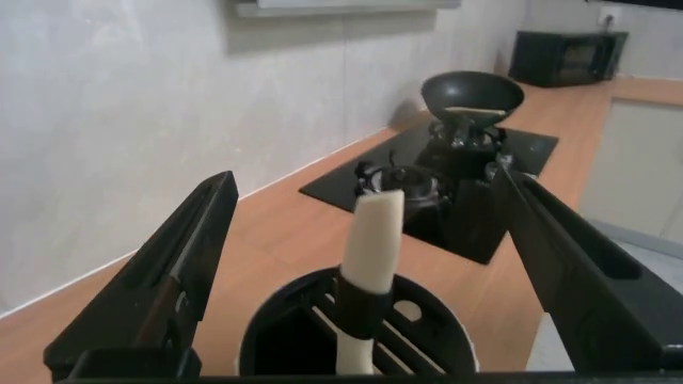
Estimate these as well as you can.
The distance from the camera to point 161,76 is 54.1 cm.
The distance from the camera to the black stove at pixel 428,192 comes out to 67.8 cm.
The distance from the black stove at pixel 428,192 to the pan at pixel 473,95 is 51.4 cm.
The estimated distance from point 124,164 to point 327,65 is 47.1 cm.
Of the pan at pixel 473,95 and point 327,65, the camera is farther from the pan at pixel 473,95.
From the camera's viewpoint, the closer of point 437,249 and point 476,74 is point 437,249.
